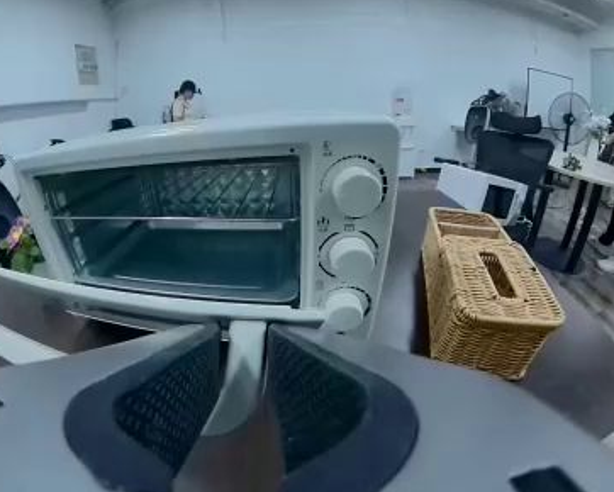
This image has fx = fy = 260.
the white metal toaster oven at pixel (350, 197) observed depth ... 19.2cm.
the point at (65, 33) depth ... 151.9cm.
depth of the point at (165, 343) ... 8.3cm.
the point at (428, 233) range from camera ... 49.2cm.
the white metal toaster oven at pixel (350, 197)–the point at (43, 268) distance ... 52.6cm.
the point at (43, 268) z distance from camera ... 31.8cm.
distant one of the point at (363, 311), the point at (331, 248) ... The point at (363, 311).
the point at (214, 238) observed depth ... 42.0cm.
